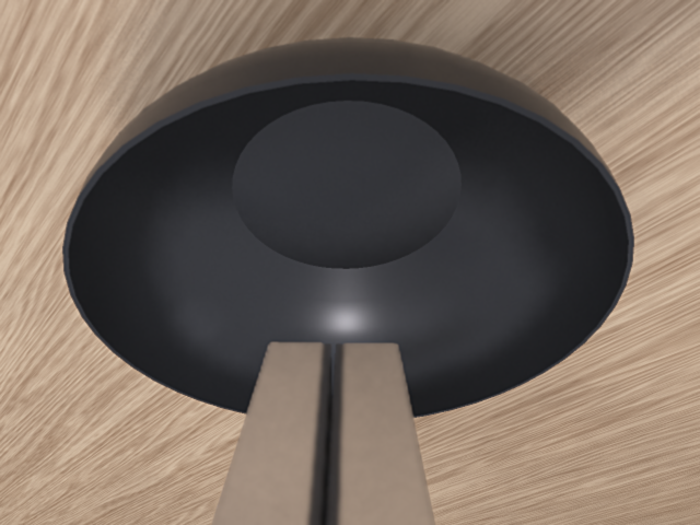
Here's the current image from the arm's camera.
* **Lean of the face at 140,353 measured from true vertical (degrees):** 3
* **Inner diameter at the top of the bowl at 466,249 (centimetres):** 15
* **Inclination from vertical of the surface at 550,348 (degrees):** 4
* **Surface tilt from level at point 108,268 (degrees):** 69
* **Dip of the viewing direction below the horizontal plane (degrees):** 40
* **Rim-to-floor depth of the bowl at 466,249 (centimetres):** 5
